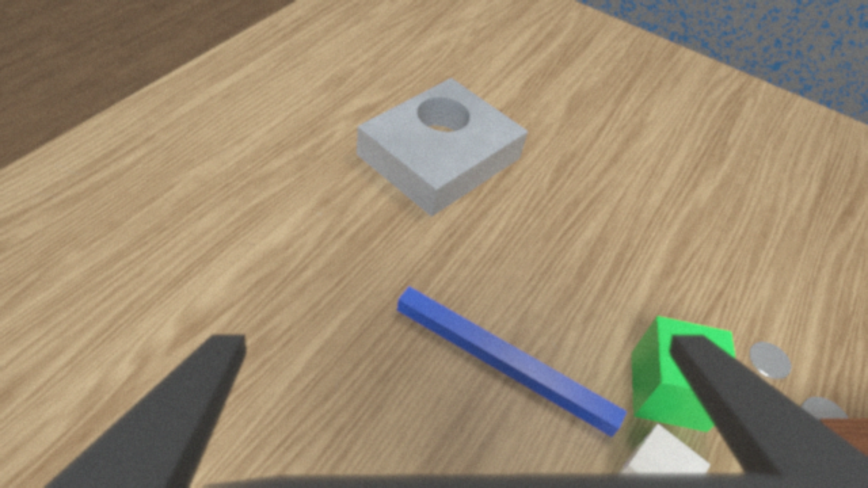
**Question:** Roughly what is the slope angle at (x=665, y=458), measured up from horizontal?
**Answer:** ~0 deg

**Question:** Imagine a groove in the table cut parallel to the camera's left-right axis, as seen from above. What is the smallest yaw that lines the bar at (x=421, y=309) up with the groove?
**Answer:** ~31 deg

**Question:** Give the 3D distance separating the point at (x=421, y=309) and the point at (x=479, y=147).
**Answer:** ~0.106 m

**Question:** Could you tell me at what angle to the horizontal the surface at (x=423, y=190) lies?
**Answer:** ~89 deg

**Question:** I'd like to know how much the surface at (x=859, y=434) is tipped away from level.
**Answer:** ~0 deg

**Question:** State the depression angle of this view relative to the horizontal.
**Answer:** ~50 deg

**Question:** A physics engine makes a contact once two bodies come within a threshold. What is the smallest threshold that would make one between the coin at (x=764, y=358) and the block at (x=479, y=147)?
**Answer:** ~0.160 m

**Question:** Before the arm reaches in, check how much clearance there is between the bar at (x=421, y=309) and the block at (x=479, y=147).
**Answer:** ~0.055 m

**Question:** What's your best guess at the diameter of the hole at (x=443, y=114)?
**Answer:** ~0.031 m

